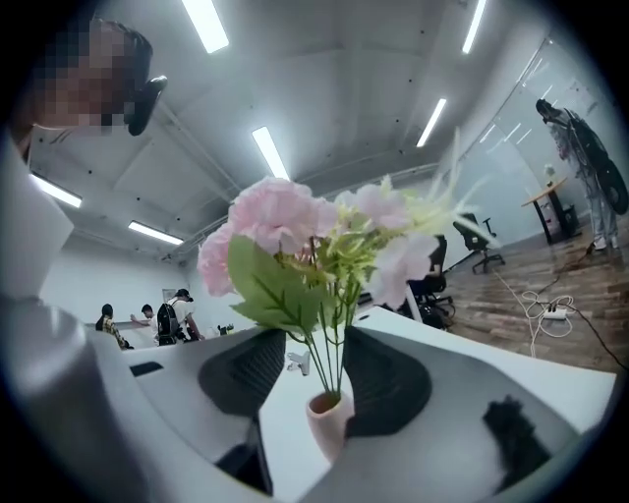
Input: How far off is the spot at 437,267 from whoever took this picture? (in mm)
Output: About 1627 millimeters
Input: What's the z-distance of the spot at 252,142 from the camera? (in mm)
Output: About 2167 millimeters
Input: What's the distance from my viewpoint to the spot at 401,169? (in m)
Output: About 3.562 meters
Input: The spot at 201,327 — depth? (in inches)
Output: About 132.4 inches
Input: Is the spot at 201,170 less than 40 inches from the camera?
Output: No
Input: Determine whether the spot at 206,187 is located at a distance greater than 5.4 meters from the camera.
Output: No
